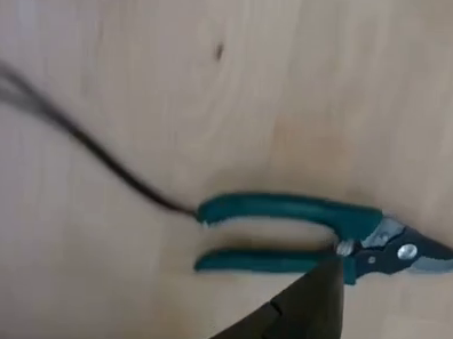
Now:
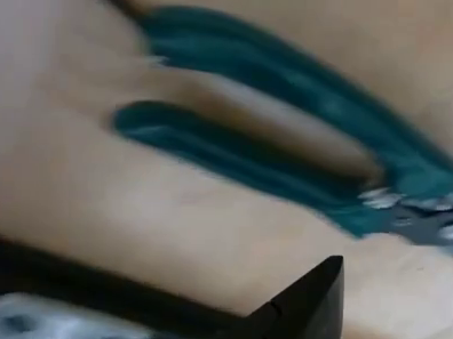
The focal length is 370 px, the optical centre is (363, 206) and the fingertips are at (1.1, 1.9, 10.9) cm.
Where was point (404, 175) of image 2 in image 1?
[343, 226]
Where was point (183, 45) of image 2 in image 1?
[214, 212]
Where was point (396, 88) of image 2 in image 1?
[324, 190]
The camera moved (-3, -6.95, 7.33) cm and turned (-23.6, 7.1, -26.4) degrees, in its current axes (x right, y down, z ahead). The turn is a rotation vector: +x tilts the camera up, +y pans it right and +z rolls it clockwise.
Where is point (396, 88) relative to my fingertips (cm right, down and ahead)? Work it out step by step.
Match in image 1: (324, 190)
Lens distortion: small
Corrected for the turn = (324, 190) rotated by (23.6, -7.1, 26.4) degrees = (321, -2)
Disparity in y = -2 - 88 = -90 px
Pixels from centre = -2 - 206 = -208 px
Depth = (focal length * move down - pixels from centre * move ahead) / disparity = (370 * (-6.95) - (-208) * 7.33) / (-90) = (-2571.5 - (-1524.64)) / (-90) = -1046.86 / (-90) = 11.6 cm
Right of the camera = (x - centre x) * depth / focal length = (396 - 363) * 11.6 / 370 = 1.0 cm
Down from the camera = (y - centre y) * depth / focal length = (88 - 206) * 11.6 / 370 = -3.7 cm
From the fingertips = (right, down, depth) - fingertips = (1.0, -3.7, 11.6) - (1.1, 1.9, 10.9) = (-0.1, -5.6, 0.7) cm
If I closed now, would that point be between the fingertips? no
